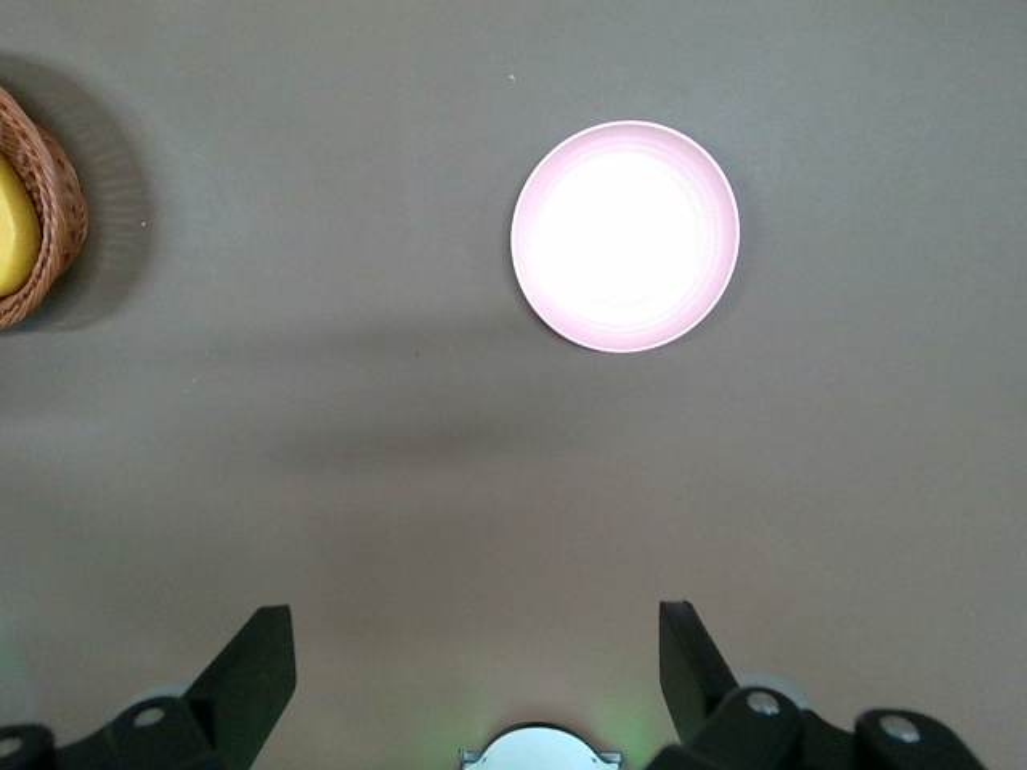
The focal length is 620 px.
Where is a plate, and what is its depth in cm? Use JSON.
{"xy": [626, 215], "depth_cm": 54.8}
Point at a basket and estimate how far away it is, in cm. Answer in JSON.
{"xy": [34, 153], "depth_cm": 51.4}
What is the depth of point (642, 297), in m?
0.563
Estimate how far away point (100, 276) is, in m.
0.607
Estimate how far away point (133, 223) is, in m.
0.592
